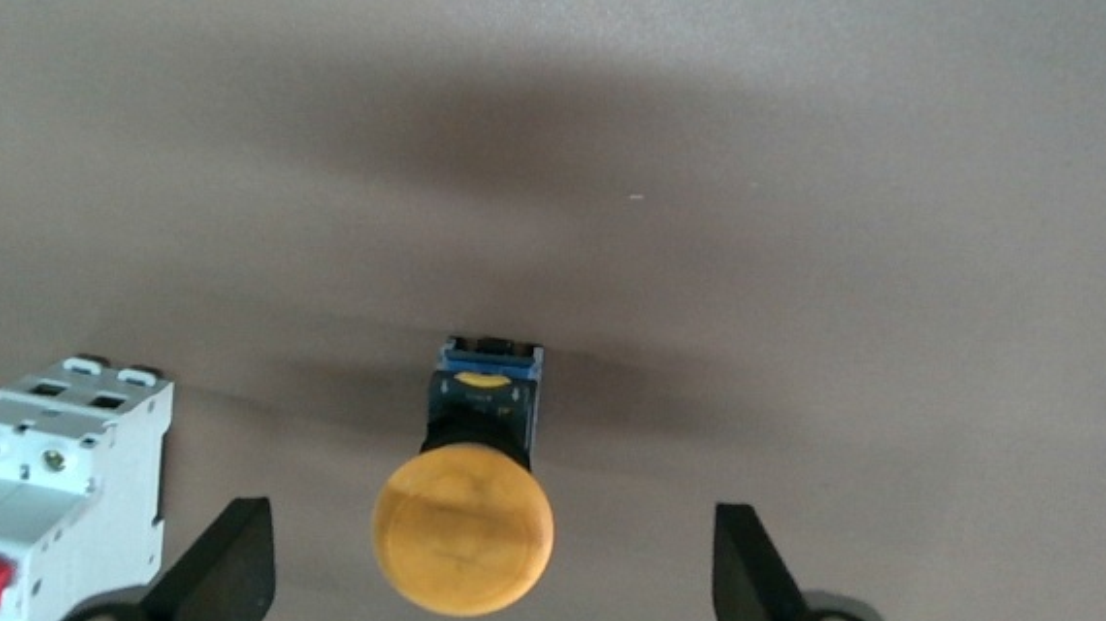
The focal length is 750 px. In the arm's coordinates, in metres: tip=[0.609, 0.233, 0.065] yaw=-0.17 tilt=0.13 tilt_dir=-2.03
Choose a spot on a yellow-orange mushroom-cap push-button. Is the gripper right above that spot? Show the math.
Yellow-orange mushroom-cap push-button: pixel (460, 517)
Where the gripper would land: (500, 522)
Offset right in the picture ≈ -0.008 m
Offset up in the picture ≈ 0.006 m
Picture right, in the arm's axes = (cos(yaw), sin(yaw)) = (cos(-0.17), sin(-0.17)) = (0.986, -0.169)
Picture up, in the arm's axes = (-sin(yaw), cos(yaw)) = (0.169, 0.986)
Move = offset right * picture right + offset up * picture up = -0.008 * (0.986, -0.169) + 0.006 * (0.169, 0.986) = (-0.007, 0.007) m
Target = tip + move = (0.609, 0.233) + (-0.007, 0.007) = (0.602, 0.240) m
Length of the move = sqrt((-0.007)^2 + 0.007^2) = 0.010 m
Lined up (within 0.02 m)? 0.010 < 0.02, so yes
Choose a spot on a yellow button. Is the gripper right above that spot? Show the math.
Yellow button: pixel (478, 381)
Where the gripper would land: (500, 522)
Offset right in the picture ≈ -0.009 m
Offset up in the picture ≈ 0.017 m
Picture right, in the arm's axes = (cos(yaw), sin(yaw)) = (cos(-0.17), sin(-0.17)) = (0.986, -0.169)
Picture up, in the arm's axes = (-sin(yaw), cos(yaw)) = (0.169, 0.986)
Move = offset right * picture right + offset up * picture up = -0.009 * (0.986, -0.169) + 0.017 * (0.169, 0.986) = (-0.006, 0.018) m
Target = tip + move = (0.609, 0.233) + (-0.006, 0.018) = (0.603, 0.251) m
Length of the move = sqrt((-0.006)^2 + 0.018^2) = 0.019 m
Lined up (within 0.02 m)? 0.019 < 0.02, so yes
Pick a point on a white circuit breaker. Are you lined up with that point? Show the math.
White circuit breaker: pixel (47, 522)
Where the gripper would land: (500, 522)
Offset right in the picture ≈ -0.117 m
Offset up in the picture ≈ -0.014 m
Picture right, in the arm's axes = (cos(yaw), sin(yaw)) = (cos(-0.17), sin(-0.17)) = (0.986, -0.169)
Picture up, in the arm's axes = (-sin(yaw), cos(yaw)) = (0.169, 0.986)
Move = offset right * picture right + offset up * picture up = -0.117 * (0.986, -0.169) + (-0.014) * (0.169, 0.986) = (-0.118, 0.006) m
Target = tip + move = (0.609, 0.233) + (-0.118, 0.006) = (0.491, 0.239) m
Length of the move = sqrt((-0.118)^2 + 0.006^2) = 0.118 m
Lined up (within 0.02 m)? 0.118 >= 0.02, so no
